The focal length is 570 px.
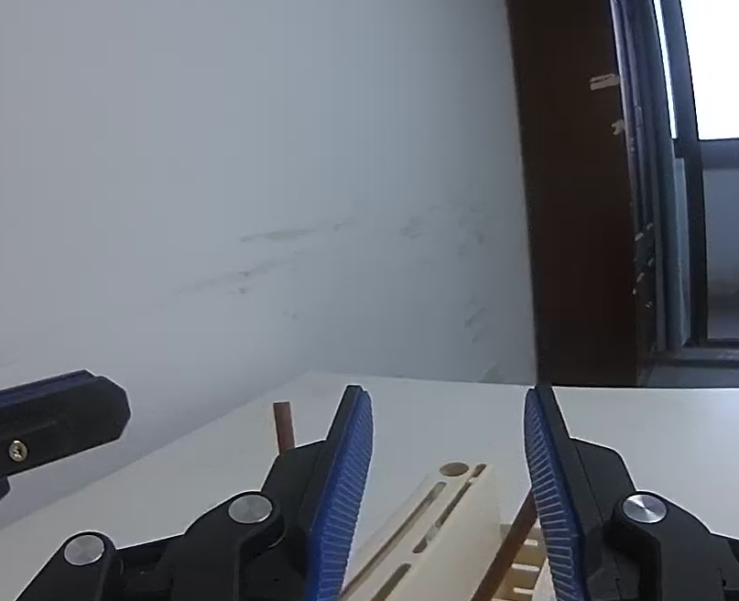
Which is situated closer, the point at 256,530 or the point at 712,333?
the point at 256,530

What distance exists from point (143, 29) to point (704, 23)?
296.1cm

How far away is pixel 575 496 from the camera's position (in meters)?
0.087

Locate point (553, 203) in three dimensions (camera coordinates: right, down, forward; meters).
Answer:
(0.740, -0.391, 2.175)

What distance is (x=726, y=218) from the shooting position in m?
2.683

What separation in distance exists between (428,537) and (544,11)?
224.5cm

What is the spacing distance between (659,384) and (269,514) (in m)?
2.834

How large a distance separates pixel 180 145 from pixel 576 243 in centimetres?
169.6

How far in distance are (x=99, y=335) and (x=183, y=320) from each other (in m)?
0.168

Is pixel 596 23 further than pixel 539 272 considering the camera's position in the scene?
No

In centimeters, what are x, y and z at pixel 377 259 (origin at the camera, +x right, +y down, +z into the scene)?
(2.0, -10.2, 141.7)

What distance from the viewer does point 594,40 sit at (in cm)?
189.1

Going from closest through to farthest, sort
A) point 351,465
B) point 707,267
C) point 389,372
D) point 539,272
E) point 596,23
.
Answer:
point 351,465, point 389,372, point 596,23, point 539,272, point 707,267

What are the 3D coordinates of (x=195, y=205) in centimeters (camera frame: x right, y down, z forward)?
(-31.2, -16.3, 95.9)

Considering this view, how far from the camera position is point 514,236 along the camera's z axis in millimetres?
2147

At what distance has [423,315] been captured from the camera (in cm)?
159.9

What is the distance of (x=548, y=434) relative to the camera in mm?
105

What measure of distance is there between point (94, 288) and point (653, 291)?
2.398m

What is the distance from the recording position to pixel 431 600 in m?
0.226

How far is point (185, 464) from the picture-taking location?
0.753 meters

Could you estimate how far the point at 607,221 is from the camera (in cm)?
205.6

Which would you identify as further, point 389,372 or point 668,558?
point 389,372

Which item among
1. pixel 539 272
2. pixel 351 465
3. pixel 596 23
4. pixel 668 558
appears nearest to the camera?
pixel 668 558
